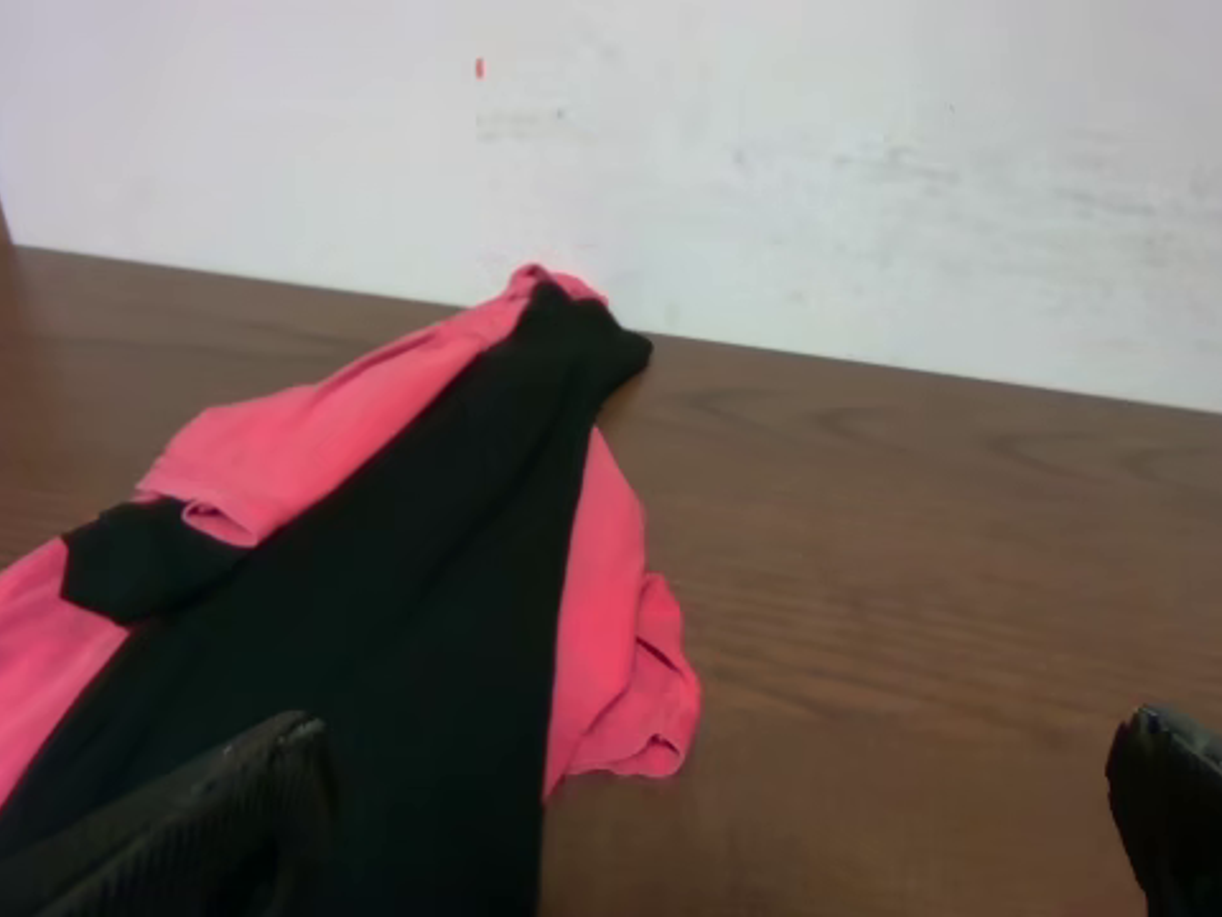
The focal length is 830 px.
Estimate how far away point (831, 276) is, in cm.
59.3
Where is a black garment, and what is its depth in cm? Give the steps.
Location: (372, 625)
Edge pixels: (72, 538), (553, 637)
Size in pixels = √((553 − 72)² + (637 − 538)²) = 491 px
Real size ≈ 17.9 cm
Depth = focal length × real size ÷ size in pixels = 830 × 17.9 ÷ 491 = 30.3 cm
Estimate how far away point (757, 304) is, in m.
0.607
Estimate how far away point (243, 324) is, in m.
0.540
